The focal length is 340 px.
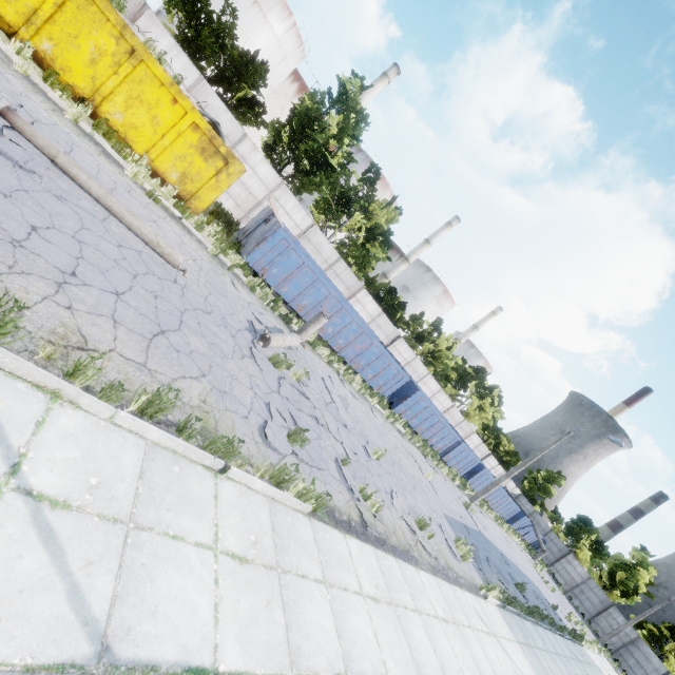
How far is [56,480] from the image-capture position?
109 inches

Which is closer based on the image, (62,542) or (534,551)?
(62,542)

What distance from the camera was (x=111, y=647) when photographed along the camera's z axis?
235 centimetres

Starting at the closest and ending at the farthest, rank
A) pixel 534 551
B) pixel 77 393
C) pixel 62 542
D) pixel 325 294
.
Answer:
pixel 62 542, pixel 77 393, pixel 325 294, pixel 534 551

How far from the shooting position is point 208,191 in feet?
39.2

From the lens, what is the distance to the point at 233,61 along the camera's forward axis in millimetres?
21312

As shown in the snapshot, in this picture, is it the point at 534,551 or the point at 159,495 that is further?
the point at 534,551

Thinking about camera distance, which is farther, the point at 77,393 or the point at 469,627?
the point at 469,627

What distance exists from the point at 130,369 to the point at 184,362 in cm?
117

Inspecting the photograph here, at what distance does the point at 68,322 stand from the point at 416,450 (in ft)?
60.6

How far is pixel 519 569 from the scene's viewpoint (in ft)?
72.9

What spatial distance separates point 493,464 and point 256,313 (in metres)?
42.0

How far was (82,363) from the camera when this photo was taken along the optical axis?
3.43 meters

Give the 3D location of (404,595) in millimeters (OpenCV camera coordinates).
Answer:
(1280, 4928, 6449)

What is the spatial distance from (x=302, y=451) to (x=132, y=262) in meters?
4.90

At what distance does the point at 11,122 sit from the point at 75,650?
785 cm

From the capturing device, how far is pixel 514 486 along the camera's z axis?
157 ft

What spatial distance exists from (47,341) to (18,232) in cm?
187

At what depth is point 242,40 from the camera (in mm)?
37812

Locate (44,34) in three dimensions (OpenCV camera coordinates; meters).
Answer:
(-7.83, -8.11, 9.02)

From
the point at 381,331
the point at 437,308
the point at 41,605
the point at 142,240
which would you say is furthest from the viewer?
the point at 437,308

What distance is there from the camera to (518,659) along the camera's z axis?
953cm

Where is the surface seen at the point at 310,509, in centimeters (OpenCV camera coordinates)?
(-43, 279, 545)
